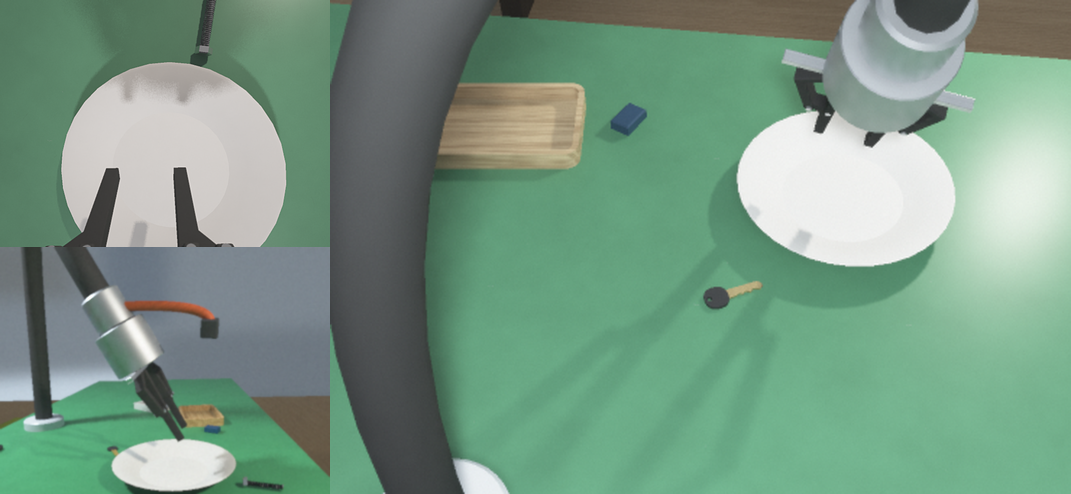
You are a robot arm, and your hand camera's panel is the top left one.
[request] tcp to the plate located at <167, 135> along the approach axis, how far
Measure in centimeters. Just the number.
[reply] 5.7
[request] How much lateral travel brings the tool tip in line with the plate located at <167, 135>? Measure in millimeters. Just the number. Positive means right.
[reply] 15
